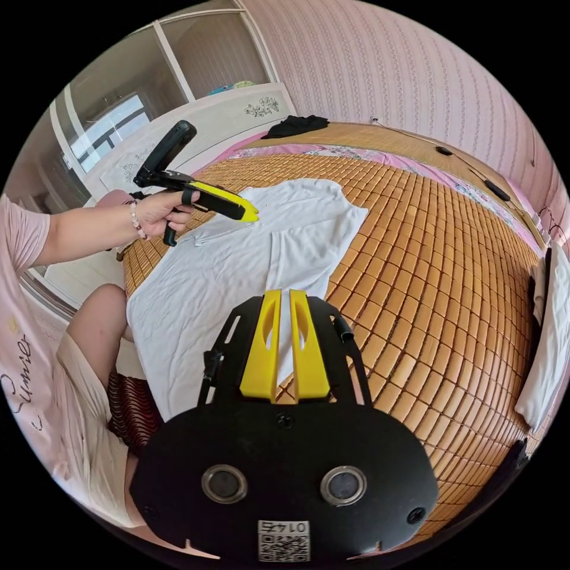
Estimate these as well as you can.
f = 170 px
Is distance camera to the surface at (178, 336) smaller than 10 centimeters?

Nope

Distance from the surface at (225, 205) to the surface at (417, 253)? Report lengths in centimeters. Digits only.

32.1

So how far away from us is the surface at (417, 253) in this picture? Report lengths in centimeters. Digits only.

23.3

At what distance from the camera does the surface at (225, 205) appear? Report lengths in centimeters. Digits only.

20.7

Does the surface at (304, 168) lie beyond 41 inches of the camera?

Nope

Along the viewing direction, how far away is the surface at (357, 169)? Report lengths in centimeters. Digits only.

42.1

